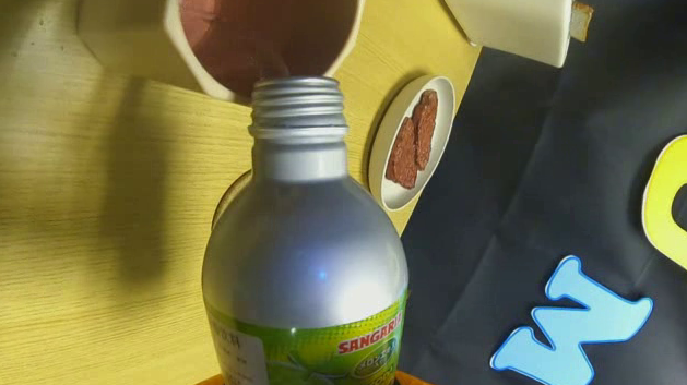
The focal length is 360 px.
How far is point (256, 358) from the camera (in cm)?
9.2
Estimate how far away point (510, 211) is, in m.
0.639
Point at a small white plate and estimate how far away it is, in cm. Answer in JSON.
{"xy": [392, 196], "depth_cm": 49.8}
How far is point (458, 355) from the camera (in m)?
0.731
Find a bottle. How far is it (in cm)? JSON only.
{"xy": [305, 275], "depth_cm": 8.4}
